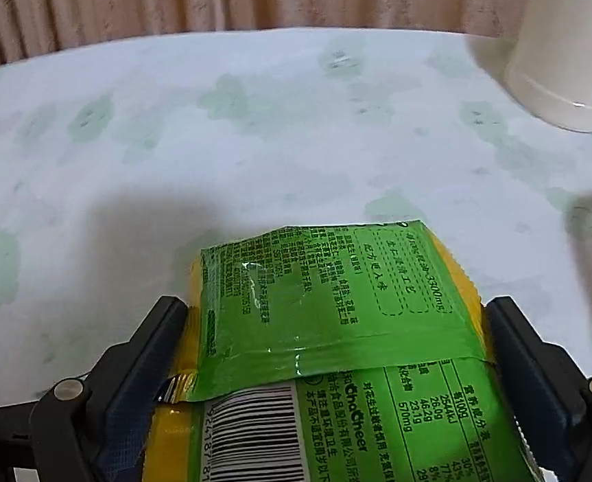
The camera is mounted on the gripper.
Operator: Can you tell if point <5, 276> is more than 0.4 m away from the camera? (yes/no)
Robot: No.
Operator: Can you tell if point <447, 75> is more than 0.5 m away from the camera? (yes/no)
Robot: No.
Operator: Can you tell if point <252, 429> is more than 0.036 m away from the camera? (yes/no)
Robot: Yes.
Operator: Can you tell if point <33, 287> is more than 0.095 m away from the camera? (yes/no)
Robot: Yes.
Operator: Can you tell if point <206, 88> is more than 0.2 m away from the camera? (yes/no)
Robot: Yes.
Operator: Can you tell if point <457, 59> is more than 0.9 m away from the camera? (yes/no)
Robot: No.
